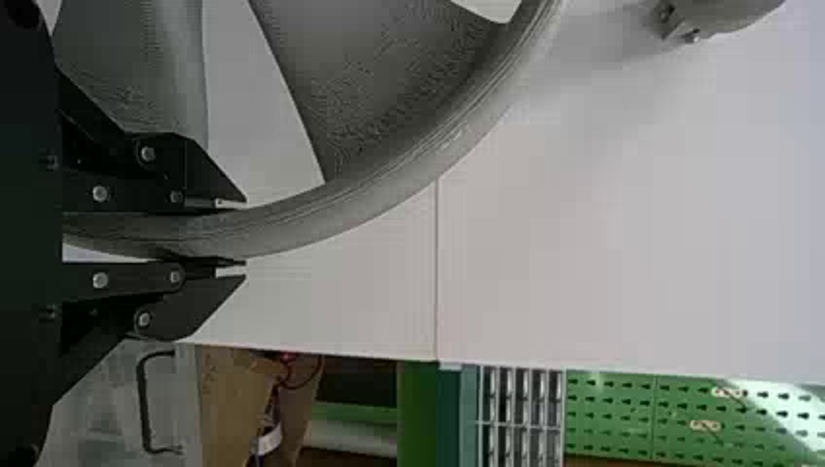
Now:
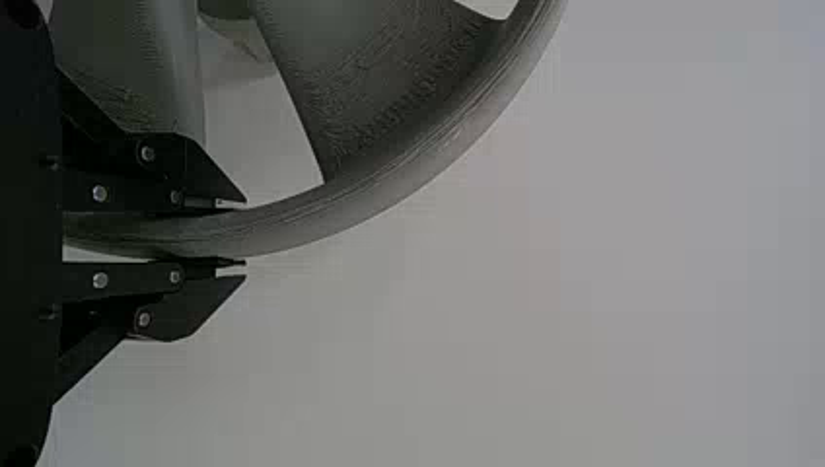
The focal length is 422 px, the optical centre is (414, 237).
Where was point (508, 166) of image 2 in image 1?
out of view
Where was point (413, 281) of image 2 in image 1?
[778, 221]
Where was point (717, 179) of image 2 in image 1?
out of view
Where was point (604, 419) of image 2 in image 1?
out of view
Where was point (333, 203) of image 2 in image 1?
moved
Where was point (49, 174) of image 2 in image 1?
on the gripper
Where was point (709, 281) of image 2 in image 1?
out of view
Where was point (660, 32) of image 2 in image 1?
out of view
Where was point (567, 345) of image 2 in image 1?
out of view
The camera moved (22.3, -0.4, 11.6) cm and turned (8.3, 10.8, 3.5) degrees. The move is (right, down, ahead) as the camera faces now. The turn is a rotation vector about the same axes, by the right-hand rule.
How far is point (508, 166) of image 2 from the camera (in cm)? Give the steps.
In image 1: out of view, so can't triangulate
Depth by eye ≈ 26.7 cm
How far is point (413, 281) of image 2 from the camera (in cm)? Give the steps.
In image 1: (778, 221)
Lens distortion: small
Corrected for the turn = (778, 221) rotated by (-8.3, -10.8, -3.5) degrees = (658, 263)
Disparity in x = 658 - 413 = 245 px
Pixels from centre = 658 - 414 = 244 px
Depth = (focal length · move right - pixels from centre · move ahead) / disparity = (422 · 22.3 - 244 · 11.6) / 245 = (9410.6 - 2830.4) / 245 = 6580.2 / 245 = 26.9 cm
